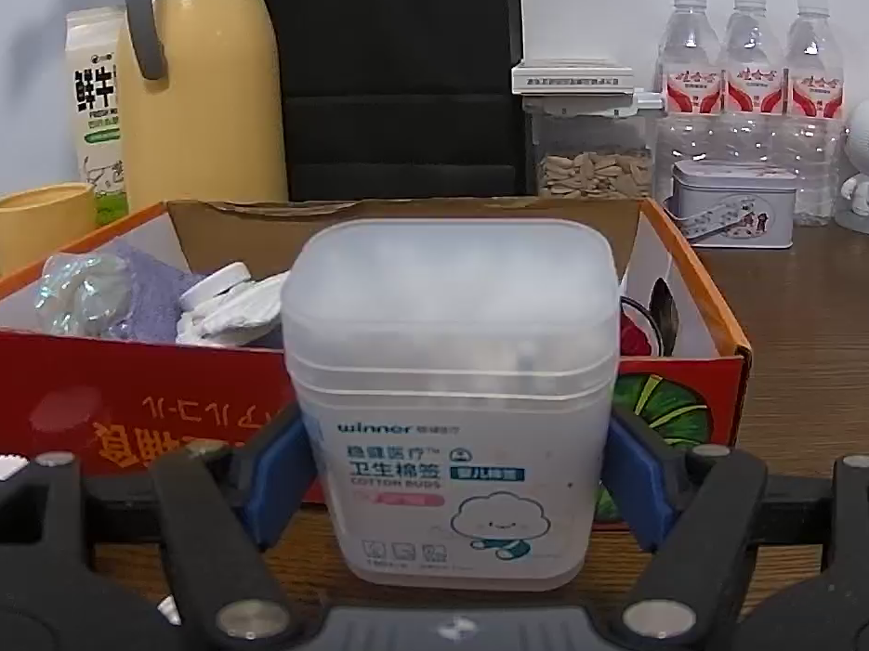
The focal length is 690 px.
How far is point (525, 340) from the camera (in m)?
0.11
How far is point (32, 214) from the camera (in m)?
0.45
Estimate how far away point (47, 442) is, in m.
0.25
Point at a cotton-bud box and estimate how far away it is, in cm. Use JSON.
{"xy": [453, 401], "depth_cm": 11.2}
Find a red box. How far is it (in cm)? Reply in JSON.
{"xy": [22, 369], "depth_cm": 23.4}
